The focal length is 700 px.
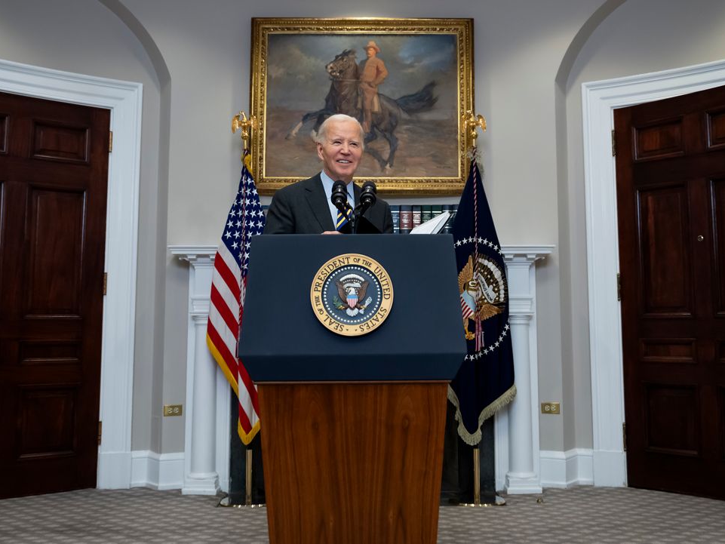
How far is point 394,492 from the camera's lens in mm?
2112

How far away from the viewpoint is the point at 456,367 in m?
2.03

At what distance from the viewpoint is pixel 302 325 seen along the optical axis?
2054mm

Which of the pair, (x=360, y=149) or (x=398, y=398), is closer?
(x=398, y=398)

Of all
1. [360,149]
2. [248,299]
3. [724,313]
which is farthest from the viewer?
[724,313]

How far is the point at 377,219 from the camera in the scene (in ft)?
9.94

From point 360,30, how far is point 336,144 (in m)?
2.56

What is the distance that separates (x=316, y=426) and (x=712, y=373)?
135 inches

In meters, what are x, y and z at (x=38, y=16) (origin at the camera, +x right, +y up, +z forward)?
(-2.26, 1.78, 4.85)

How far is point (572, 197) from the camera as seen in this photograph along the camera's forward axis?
5103mm

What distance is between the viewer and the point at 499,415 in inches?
182

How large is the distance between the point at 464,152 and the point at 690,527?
2729mm

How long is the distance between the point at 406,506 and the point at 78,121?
12.9 ft

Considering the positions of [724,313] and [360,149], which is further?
[724,313]

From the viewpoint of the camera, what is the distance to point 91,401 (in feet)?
15.8

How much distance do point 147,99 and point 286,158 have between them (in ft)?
3.69

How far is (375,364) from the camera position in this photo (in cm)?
205

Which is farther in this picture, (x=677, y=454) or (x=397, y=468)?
(x=677, y=454)

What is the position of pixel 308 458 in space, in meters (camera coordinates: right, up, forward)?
(-0.16, -0.56, 2.10)

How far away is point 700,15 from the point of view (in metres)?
4.88

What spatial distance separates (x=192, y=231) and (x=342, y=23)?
185 centimetres

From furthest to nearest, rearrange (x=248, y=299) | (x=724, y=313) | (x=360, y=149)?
(x=724, y=313)
(x=360, y=149)
(x=248, y=299)

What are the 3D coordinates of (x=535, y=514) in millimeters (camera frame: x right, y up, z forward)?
(984, -1383, 3976)
